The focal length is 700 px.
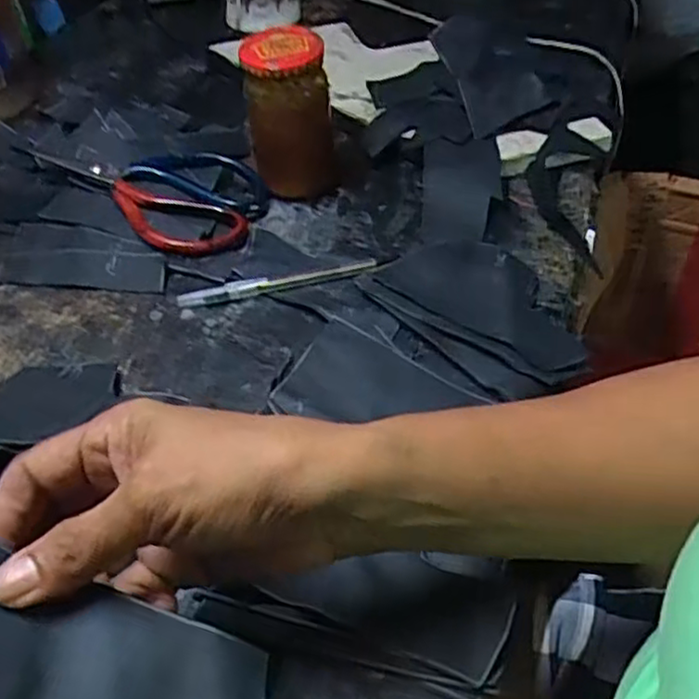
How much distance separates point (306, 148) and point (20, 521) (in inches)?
13.98

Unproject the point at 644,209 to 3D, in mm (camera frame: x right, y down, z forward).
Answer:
(296, -141, 702)

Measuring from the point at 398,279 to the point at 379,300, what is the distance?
0.062 ft

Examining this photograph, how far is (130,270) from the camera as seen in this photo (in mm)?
481

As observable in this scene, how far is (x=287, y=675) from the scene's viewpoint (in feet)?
0.966

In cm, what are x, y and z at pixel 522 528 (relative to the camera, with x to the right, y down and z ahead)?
(6.5, 6.7, 26.3)

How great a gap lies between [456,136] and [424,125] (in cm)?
3.2

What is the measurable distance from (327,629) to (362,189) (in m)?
0.351

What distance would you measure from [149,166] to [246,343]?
0.597 ft

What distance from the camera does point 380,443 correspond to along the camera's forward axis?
0.241 metres

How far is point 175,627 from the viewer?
0.750ft

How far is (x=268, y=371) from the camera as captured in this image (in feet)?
1.370

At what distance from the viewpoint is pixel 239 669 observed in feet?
0.742

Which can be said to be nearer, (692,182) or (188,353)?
(188,353)

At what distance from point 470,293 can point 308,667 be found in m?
0.240

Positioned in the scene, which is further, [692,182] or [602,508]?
[692,182]

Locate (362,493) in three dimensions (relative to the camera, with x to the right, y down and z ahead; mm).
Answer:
(4, 48, 235)

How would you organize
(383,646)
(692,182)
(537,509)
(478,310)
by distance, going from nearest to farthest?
(537,509) < (383,646) < (478,310) < (692,182)

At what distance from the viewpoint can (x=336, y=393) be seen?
1.284 ft

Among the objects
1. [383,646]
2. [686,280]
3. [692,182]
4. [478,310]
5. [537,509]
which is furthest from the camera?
[686,280]

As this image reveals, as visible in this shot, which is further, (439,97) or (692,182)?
(692,182)

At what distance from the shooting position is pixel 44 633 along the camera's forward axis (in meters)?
0.221

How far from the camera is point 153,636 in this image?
0.740ft
